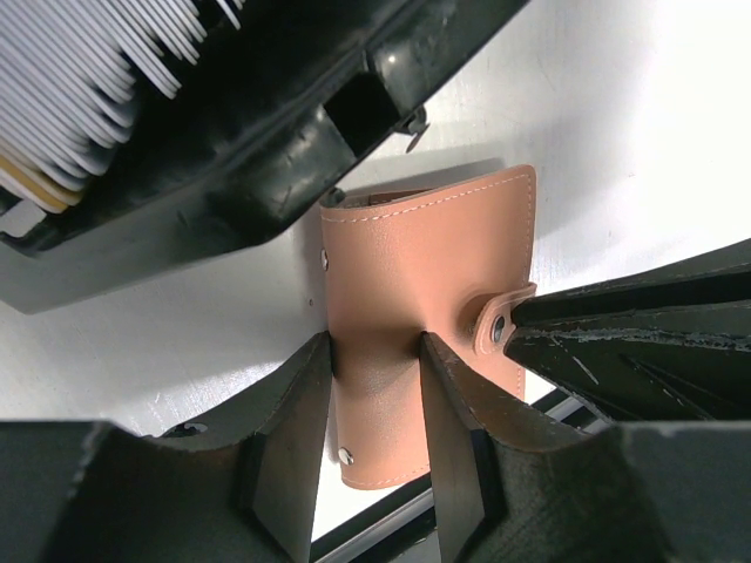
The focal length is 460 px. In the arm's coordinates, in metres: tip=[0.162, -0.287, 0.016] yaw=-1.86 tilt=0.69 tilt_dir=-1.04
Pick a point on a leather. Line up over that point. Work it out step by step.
Leather: at (434, 260)
Spot straight below the gripper: (374, 341)
Offset right in the image ~ 0.016 m
Offset up in the image ~ 0.028 m
Image right, in the arm's axes = (cos(yaw), sin(yaw)) = (cos(-1.86), sin(-1.86)) = (-0.285, -0.958)
Image up, in the arm's axes = (-sin(yaw), cos(yaw)) = (0.958, -0.285)
Move = offset right * image right + offset up * image up = 0.016 * (-0.285, -0.958) + 0.028 * (0.958, -0.285) = (0.022, -0.023) m
Target = tip + move = (0.162, -0.287) + (0.022, -0.023) = (0.184, -0.310) m
Length of the move = sqrt(0.022**2 + (-0.023)**2) = 0.032 m
Lined up before the move (within 0.02 m)? 0.032 >= 0.02, so no
